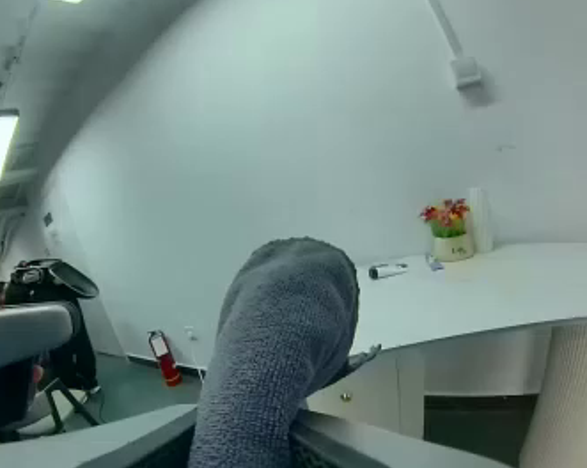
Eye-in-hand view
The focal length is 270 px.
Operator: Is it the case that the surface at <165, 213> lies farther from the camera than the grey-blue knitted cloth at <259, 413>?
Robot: Yes
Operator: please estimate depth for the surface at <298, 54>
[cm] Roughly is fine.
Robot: 102 centimeters from the camera.
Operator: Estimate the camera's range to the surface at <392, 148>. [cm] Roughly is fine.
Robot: It's about 98 centimeters away.
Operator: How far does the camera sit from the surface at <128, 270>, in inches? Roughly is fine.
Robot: 74 inches from the camera.
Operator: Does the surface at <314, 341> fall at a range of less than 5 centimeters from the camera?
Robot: No
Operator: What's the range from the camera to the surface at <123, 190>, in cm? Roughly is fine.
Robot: It's 166 centimeters away.
